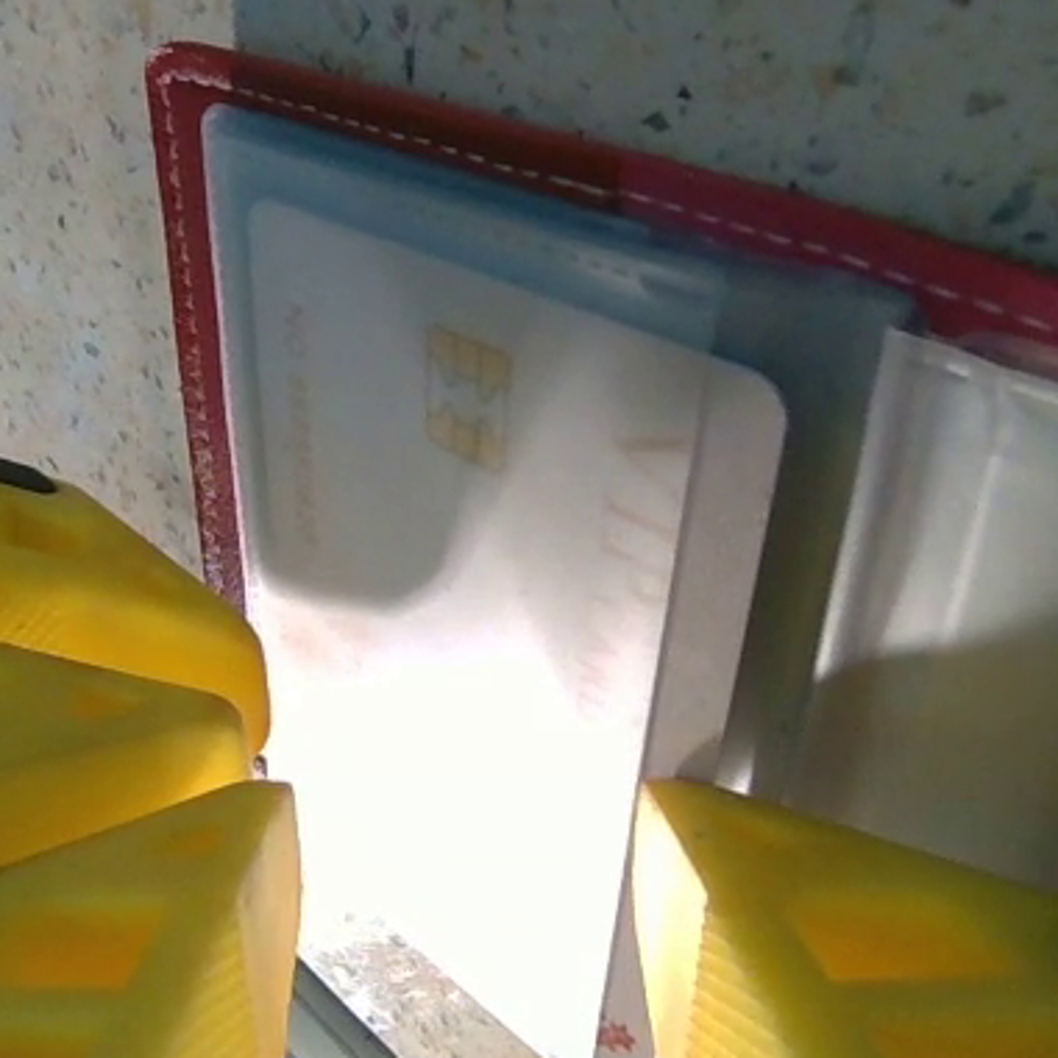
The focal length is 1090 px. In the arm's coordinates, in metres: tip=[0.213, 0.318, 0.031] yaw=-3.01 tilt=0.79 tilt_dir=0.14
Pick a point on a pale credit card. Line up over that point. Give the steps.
Pale credit card: pixel (474, 561)
Where the gripper would land: (549, 771)
Offset right in the picture ≈ -0.010 m
Offset up in the picture ≈ 0.019 m
Picture right, in the arm's axes = (cos(yaw), sin(yaw)) = (cos(-3.01), sin(-3.01)) = (-0.991, -0.131)
Picture up, in the arm's axes = (-sin(yaw), cos(yaw)) = (0.131, -0.991)
Move = offset right × picture right + offset up × picture up = -0.010 × (-0.991, -0.131) + 0.019 × (0.131, -0.991) = (0.012, -0.018) m
Target = tip + move = (0.213, 0.318) + (0.012, -0.018) = (0.225, 0.300) m
Distance to move = √(0.012² + (-0.018)²) = 0.022 m
Lined up before moving (within 0.02 m)? 0.022 ≥ 0.02, so no
